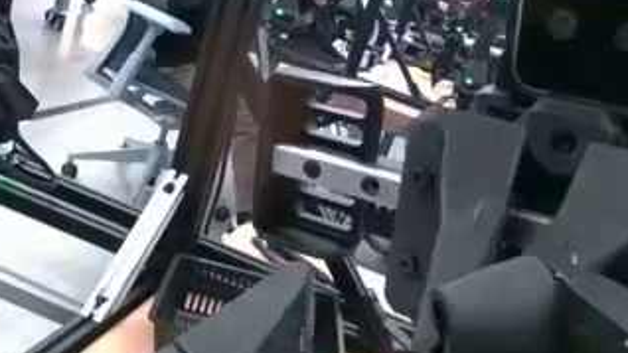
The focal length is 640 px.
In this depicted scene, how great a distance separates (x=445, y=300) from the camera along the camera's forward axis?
10.1 centimetres

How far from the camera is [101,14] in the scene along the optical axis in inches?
205.81

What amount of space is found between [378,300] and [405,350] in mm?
54

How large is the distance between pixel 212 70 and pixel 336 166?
0.422 meters

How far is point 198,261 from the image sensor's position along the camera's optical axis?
0.619 metres

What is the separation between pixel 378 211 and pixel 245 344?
0.414ft

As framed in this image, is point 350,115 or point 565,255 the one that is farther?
point 350,115

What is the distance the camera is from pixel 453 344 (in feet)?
0.321

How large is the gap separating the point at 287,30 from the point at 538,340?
206.1cm

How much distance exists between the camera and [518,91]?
0.617 feet

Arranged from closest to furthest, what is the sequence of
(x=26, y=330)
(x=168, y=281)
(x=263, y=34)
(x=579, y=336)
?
(x=579, y=336) < (x=168, y=281) < (x=263, y=34) < (x=26, y=330)

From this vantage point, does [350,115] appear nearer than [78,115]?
Yes

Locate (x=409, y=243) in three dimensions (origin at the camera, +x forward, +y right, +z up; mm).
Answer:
(170, 26, -18)

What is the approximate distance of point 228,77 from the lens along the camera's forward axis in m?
0.596

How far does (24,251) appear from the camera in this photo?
211.9cm

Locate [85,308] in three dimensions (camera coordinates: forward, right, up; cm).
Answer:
(56.0, -19.0, -11.2)

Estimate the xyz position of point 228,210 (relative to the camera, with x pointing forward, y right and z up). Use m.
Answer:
(0.683, -0.088, -0.035)

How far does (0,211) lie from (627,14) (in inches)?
96.21

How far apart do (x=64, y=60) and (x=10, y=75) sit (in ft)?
11.757

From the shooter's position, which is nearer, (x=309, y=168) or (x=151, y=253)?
(x=309, y=168)

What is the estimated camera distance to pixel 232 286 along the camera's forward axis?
2.058ft

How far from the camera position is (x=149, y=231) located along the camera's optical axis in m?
0.596

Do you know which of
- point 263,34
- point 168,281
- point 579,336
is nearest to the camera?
point 579,336
